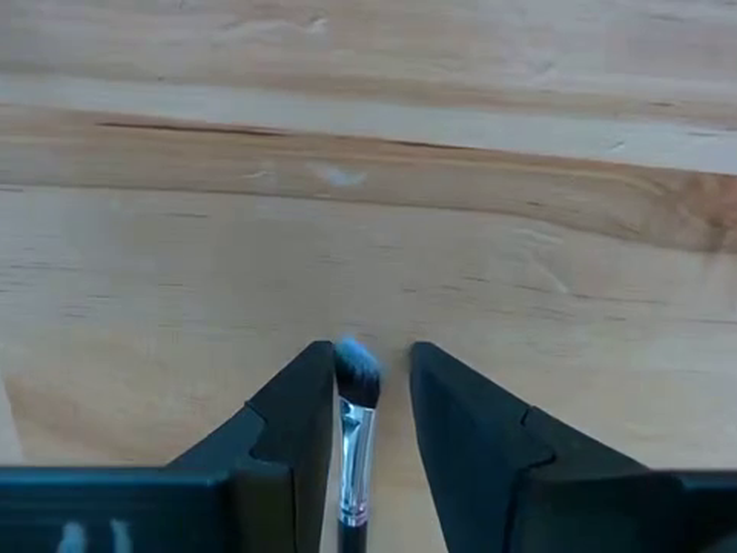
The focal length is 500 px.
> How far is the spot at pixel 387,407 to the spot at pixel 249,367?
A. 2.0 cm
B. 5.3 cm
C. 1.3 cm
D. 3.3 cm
D
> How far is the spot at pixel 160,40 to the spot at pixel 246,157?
2.4 cm
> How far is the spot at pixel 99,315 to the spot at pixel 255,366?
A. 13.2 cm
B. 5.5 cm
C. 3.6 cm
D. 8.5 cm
C
